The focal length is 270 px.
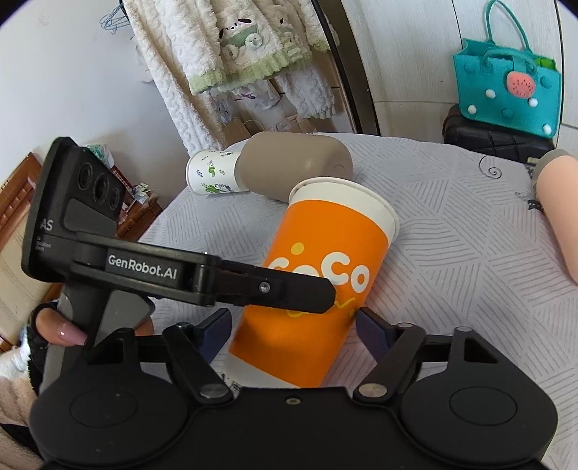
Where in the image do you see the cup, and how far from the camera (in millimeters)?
(325, 246), 151 millimeters

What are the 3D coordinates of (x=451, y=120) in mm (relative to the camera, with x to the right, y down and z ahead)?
(450, -368, 591)

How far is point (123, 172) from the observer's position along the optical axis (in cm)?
112.8

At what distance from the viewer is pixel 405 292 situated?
0.605 feet

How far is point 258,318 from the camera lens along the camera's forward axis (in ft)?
0.44

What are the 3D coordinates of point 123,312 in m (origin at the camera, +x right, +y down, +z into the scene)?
(-0.097, 0.035, 0.132)

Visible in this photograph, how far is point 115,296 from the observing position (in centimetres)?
13.2

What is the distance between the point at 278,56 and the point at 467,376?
2.510 feet

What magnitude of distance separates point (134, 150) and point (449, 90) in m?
1.41

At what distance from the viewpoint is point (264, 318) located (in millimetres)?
133

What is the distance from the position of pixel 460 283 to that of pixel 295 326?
0.13 meters

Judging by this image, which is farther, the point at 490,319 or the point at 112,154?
the point at 112,154

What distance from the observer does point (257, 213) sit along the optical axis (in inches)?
12.19

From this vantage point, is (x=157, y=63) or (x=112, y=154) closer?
(x=157, y=63)

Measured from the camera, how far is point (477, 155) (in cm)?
24.5

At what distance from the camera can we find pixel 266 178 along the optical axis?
10.32 inches

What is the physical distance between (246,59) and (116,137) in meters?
0.89

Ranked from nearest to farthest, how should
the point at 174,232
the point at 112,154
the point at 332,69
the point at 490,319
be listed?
the point at 490,319, the point at 174,232, the point at 332,69, the point at 112,154
